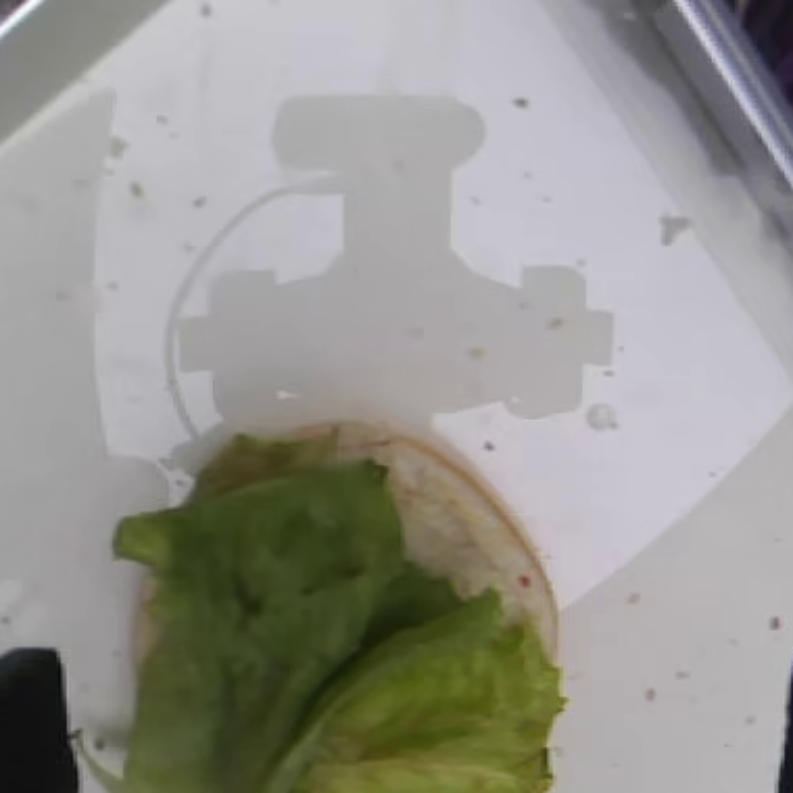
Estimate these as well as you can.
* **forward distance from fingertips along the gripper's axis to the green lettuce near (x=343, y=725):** 6.9 cm
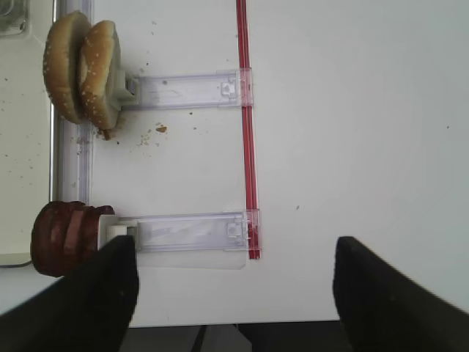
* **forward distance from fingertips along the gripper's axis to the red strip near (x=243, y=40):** 29.4 cm
